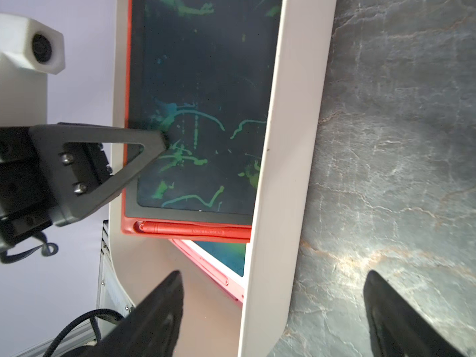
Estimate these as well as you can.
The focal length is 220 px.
is the gripper right of the red-framed tablet at [204, 11] -> yes
How far is the red-framed tablet at [204, 11] in front of your fingers, counting only the direction they point? [inches] Roughly is fine. Just the number. -> 5
From the hand camera, give the red-framed tablet at [204, 11]'s vertical offset from the gripper centerline. [inches] Roughly is fine. -> 4 up
